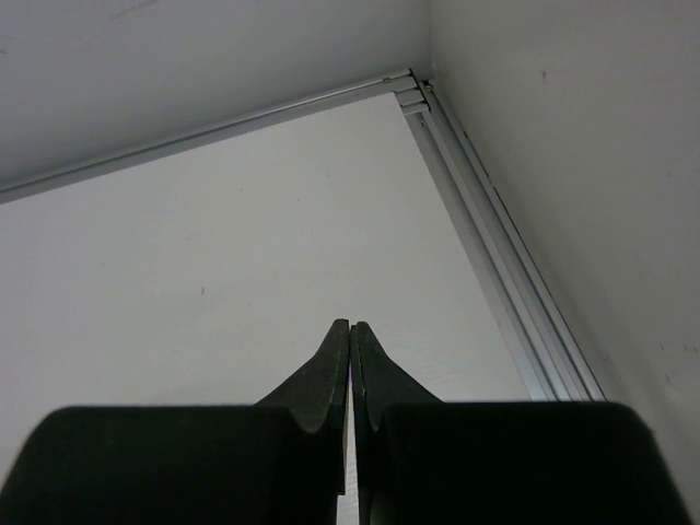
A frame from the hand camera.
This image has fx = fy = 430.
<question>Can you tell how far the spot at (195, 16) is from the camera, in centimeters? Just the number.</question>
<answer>49.2</answer>
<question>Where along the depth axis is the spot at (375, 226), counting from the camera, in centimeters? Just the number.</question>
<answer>45.9</answer>
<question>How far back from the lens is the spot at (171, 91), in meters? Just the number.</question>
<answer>0.557</answer>
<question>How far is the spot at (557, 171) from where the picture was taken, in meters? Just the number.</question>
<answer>0.344</answer>
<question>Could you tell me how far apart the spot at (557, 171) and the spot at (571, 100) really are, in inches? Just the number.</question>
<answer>2.4</answer>
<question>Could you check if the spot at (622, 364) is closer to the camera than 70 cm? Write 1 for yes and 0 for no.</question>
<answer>1</answer>
